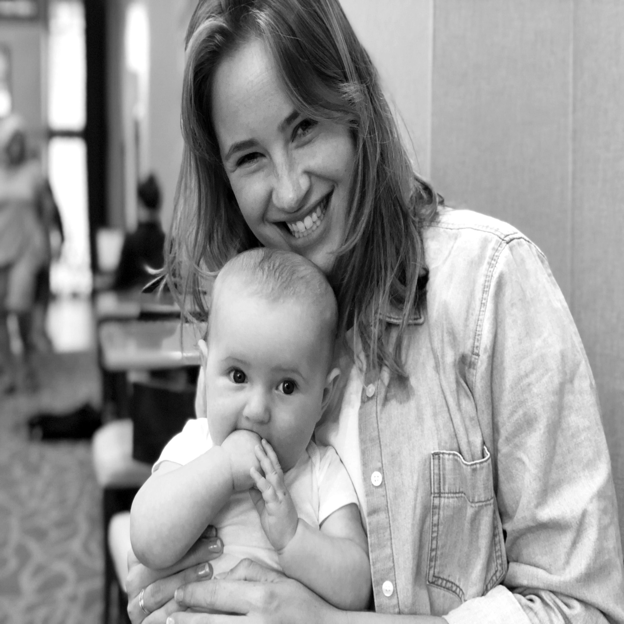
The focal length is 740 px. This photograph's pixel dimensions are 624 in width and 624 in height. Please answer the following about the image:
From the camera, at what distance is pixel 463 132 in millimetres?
1571

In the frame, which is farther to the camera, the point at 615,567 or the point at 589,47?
the point at 589,47

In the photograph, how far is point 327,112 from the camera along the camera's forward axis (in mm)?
1121

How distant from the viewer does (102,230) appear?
7809 mm

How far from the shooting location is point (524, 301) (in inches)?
42.4

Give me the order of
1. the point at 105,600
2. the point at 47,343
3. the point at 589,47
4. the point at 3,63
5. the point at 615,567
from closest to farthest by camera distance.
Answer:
the point at 615,567 < the point at 589,47 < the point at 105,600 < the point at 47,343 < the point at 3,63

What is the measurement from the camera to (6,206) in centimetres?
598

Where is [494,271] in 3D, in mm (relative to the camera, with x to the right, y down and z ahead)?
(272, -60, 1098)

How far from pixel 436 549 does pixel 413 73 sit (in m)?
1.01

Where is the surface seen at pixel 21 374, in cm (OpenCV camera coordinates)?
(-250, 53, 632)

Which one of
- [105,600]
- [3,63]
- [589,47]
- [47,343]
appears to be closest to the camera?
[589,47]

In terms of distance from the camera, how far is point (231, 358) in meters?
1.09

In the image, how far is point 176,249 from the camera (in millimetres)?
1452

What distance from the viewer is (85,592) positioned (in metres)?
2.90

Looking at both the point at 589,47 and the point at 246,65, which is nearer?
the point at 246,65

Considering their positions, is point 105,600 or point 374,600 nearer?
point 374,600

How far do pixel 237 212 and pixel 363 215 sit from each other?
331mm

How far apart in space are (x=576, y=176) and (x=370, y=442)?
0.80 metres

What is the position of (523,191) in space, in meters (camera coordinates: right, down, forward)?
(0.46, -0.26, 1.62)

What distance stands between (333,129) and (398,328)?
33cm

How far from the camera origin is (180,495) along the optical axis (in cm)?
106

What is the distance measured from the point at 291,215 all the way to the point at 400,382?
12.4 inches

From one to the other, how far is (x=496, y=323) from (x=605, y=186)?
1.79 feet
